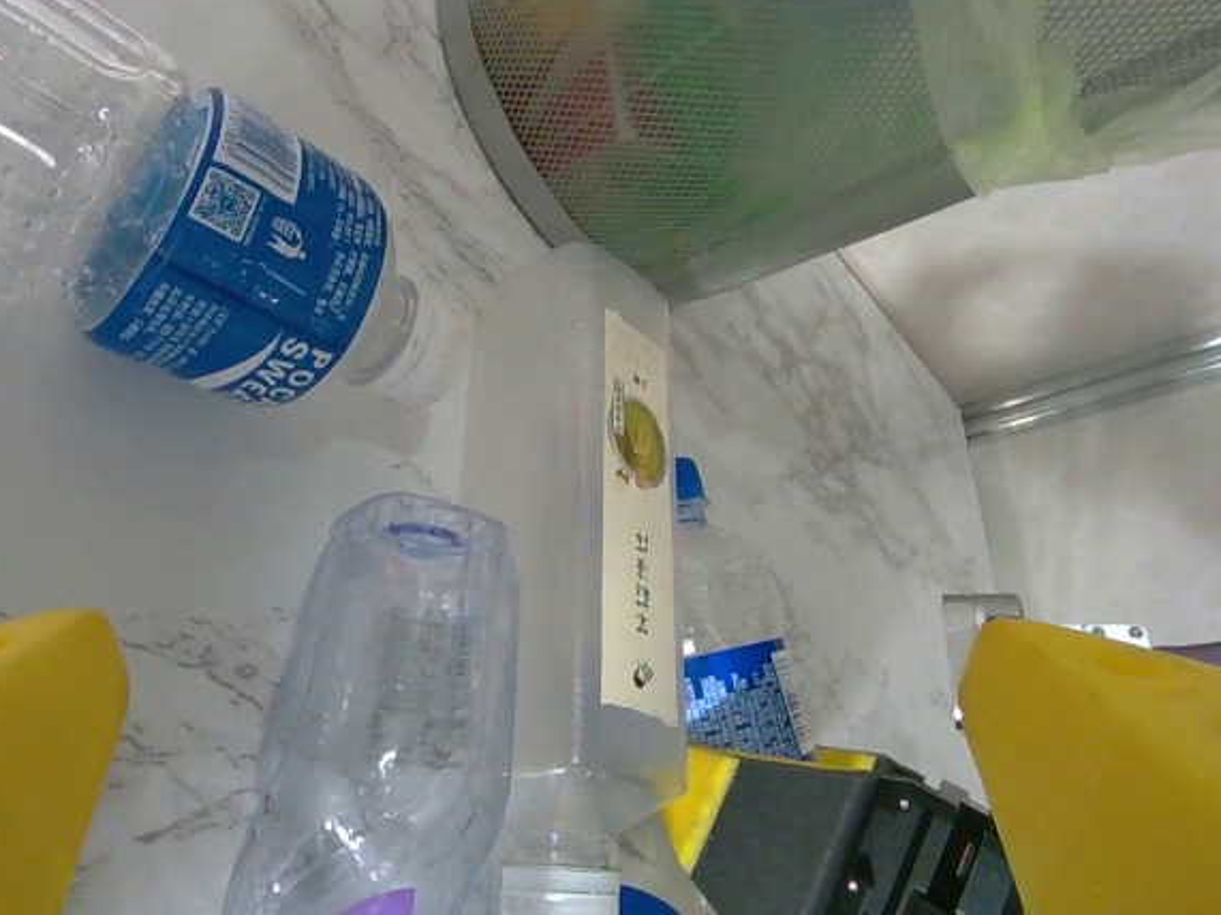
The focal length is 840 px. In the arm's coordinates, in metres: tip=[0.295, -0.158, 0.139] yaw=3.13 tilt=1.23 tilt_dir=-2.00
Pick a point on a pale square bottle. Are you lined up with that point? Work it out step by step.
Pale square bottle: pixel (569, 509)
Spot straight below the gripper: (68, 747)
Gap right in the image ≈ 0.099 m
Gap up in the image ≈ 0.070 m
Image right, in the arm's axes = (cos(yaw), sin(yaw)) = (cos(3.13), sin(3.13)) = (-1.000, 0.012)
Image up, in the arm's axes = (-sin(yaw), cos(yaw)) = (-0.012, -1.000)
Move = gap right × image right + gap up × image up = 0.099 × (-1.000, 0.012) + 0.070 × (-0.012, -1.000) = (-0.100, -0.069) m
New position = tip + move = (0.295, -0.158) + (-0.100, -0.069) = (0.195, -0.227) m
Length of the move = √((-0.100)² + (-0.069)²) = 0.121 m
Lined up (within 0.02 m)? 0.121 ≥ 0.02, so no
